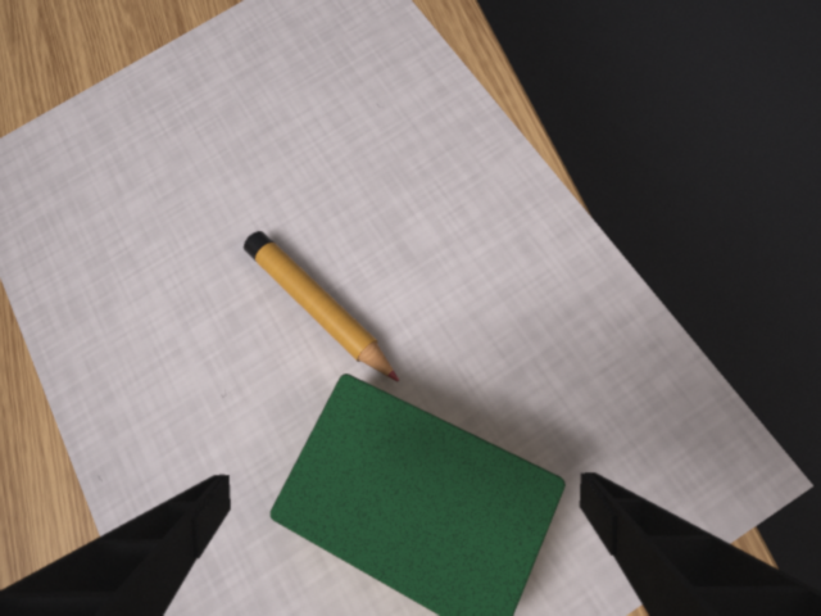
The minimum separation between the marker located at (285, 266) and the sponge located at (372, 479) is 0.9 cm.
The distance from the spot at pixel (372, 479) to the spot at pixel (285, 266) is 12.2 cm.
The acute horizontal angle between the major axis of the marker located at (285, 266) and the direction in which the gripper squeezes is 45 deg.
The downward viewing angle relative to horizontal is 72 deg.
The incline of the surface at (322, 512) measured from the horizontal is 0 deg.
